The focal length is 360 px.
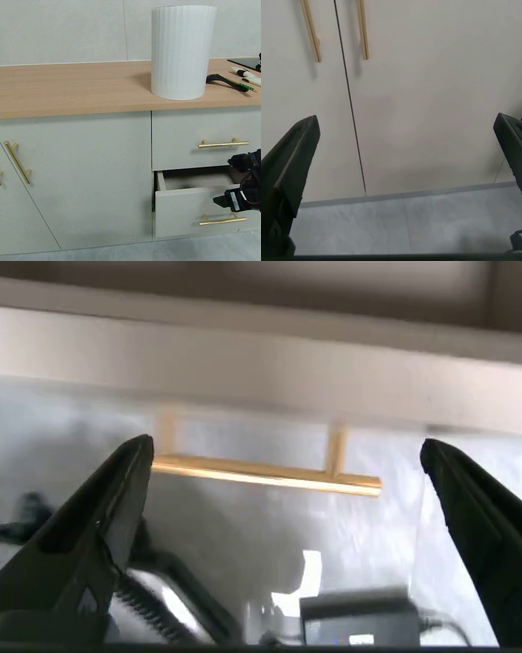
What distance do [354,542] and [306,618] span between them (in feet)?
0.53

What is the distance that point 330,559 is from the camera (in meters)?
0.65

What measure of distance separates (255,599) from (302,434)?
31.5cm

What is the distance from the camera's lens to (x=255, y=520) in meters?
0.65

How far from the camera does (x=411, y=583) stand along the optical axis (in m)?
0.64

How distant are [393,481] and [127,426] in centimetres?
48.3

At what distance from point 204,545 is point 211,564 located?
0.120ft

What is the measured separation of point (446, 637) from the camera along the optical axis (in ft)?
2.13

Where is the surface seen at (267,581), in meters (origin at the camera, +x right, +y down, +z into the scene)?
(0.010, 0.229, 0.652)

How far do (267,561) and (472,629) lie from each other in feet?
1.28

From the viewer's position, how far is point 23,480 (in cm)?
64.2

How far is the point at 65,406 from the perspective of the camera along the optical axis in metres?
0.63

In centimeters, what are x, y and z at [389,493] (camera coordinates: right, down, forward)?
(23.0, 6.6, 64.1)

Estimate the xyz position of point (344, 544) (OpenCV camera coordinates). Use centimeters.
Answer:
(15.0, 15.9, 64.3)

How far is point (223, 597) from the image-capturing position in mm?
658

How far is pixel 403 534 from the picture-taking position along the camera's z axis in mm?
639

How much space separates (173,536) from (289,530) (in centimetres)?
21.2

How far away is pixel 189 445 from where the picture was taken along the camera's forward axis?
2.084 feet
